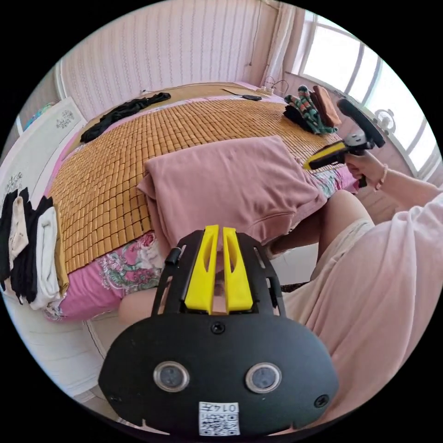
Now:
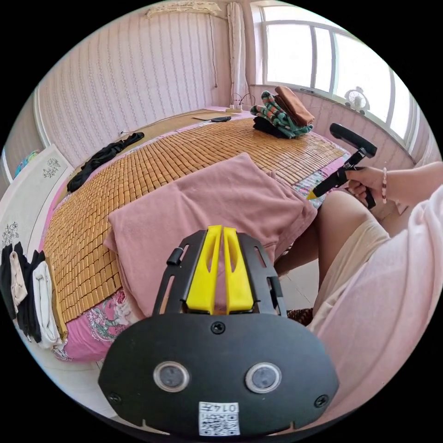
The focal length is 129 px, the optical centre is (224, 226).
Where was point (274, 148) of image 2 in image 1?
[300, 138]
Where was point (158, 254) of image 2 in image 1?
[198, 204]
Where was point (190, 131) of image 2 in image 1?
[221, 101]
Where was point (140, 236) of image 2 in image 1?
[181, 184]
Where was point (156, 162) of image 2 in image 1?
[187, 123]
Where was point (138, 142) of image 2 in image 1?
[164, 102]
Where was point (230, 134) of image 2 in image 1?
[261, 114]
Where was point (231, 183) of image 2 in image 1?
[266, 157]
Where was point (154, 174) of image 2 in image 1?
[187, 134]
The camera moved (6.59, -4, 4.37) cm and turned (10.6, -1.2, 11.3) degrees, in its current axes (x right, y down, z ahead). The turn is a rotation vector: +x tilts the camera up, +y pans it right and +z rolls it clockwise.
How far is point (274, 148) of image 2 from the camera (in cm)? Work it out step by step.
In image 1: (300, 138)
Lens distortion: too large to triangulate
Estimated depth: about 44.8 cm
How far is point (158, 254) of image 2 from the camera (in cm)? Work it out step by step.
In image 1: (198, 204)
Lens distortion: too large to triangulate
Estimated depth: about 20.1 cm
